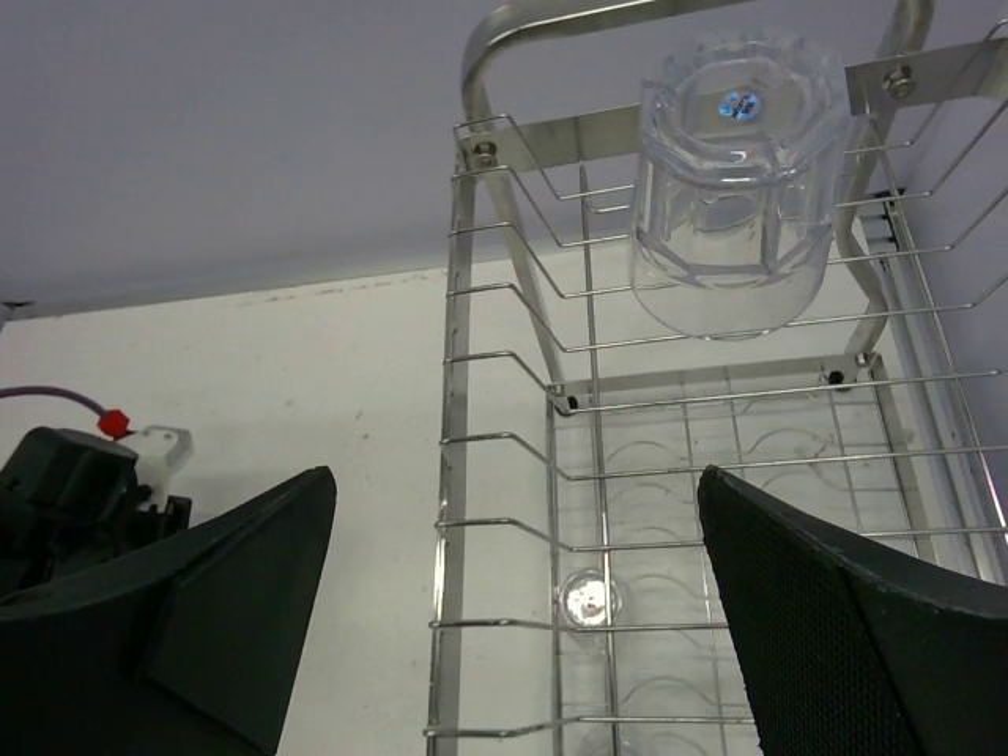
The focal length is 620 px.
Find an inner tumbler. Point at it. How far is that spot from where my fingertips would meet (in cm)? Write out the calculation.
Where the fingertips would meet: at (510, 462), depth ≈ 14.9 cm
Inner tumbler: at (744, 117), depth ≈ 19.8 cm
Forward = object depth - fingertip depth = 19.8 - 14.9 = 4.9 cm
Right of the fingertips ≈ 7.5 cm
Down from the fingertips ≈ -10.5 cm
Distance = √(forward² + right² + down²) = √(4.9² + 7.5² + (-10.5)²) = 13.8 cm
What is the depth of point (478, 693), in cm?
53.5
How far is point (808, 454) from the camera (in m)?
0.526
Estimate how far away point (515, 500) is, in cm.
60.1
